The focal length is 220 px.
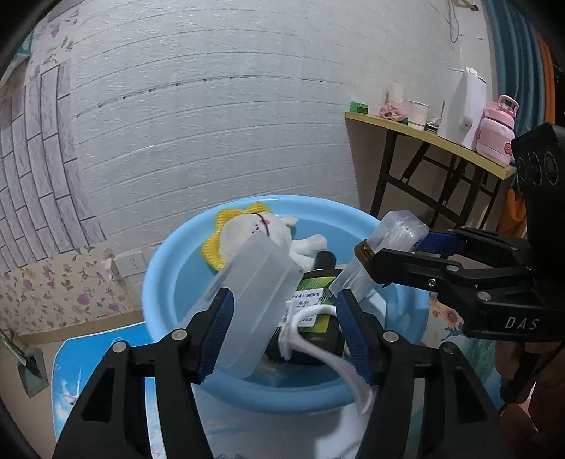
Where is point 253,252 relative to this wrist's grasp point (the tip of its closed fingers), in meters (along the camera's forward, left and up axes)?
(0.044, 0.025, 0.021)

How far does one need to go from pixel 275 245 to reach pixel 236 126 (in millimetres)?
512

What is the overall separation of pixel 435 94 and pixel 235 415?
1534 mm

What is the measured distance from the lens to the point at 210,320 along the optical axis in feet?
0.280

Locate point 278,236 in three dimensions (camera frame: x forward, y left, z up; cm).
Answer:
(22.6, 0.6, 0.0)

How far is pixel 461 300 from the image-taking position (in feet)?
0.228

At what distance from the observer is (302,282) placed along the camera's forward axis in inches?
7.64

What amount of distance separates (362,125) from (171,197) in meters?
0.753

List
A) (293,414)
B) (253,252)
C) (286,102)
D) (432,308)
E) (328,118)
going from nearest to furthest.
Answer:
(293,414) < (253,252) < (432,308) < (286,102) < (328,118)

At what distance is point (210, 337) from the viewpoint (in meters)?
0.079

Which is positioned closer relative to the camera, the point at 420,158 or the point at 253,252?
the point at 253,252

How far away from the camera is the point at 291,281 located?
0.184m

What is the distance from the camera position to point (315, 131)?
0.684 m

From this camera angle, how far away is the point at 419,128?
19.27 inches

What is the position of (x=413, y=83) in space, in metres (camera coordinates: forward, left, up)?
(0.727, -0.641, 0.758)

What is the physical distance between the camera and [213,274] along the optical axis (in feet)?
0.809

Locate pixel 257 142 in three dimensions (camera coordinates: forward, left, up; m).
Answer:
(0.619, 0.080, 0.289)

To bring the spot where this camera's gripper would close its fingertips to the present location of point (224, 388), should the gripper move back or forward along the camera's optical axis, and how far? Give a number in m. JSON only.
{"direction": "back", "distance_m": 0.038}

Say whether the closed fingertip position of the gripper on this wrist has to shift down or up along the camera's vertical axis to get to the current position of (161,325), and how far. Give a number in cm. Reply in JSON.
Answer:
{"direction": "down", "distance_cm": 2.7}

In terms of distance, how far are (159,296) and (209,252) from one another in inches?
3.25

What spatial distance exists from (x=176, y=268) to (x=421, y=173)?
1.378 metres

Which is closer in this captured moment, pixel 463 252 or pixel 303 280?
pixel 463 252

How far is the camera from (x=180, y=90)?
425 millimetres

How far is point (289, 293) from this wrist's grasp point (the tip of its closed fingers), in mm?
50

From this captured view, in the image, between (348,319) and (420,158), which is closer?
(348,319)

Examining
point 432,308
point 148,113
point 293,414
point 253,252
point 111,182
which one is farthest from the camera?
point 111,182

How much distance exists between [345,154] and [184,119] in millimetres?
606
